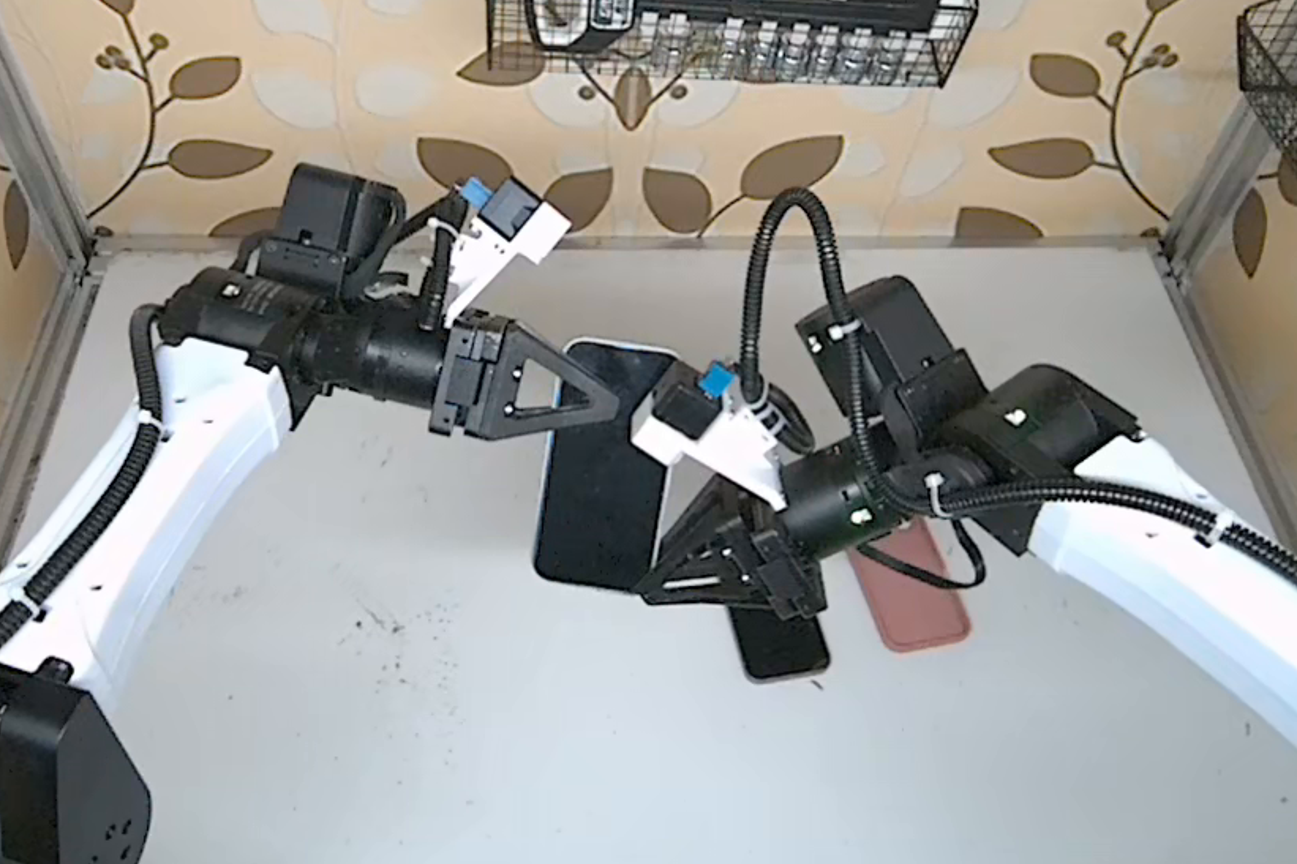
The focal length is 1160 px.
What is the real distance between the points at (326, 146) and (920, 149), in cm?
59.7
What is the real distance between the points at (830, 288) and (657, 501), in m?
0.170
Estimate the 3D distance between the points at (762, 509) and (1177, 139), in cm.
79.4
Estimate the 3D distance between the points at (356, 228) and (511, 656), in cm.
42.9
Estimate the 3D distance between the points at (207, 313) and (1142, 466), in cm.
44.9
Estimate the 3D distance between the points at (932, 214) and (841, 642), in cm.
50.9
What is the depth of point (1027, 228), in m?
1.251
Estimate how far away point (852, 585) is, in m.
0.978
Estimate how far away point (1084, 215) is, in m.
1.234
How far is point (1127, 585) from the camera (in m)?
0.513
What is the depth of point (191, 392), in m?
0.544
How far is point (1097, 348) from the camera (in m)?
1.142
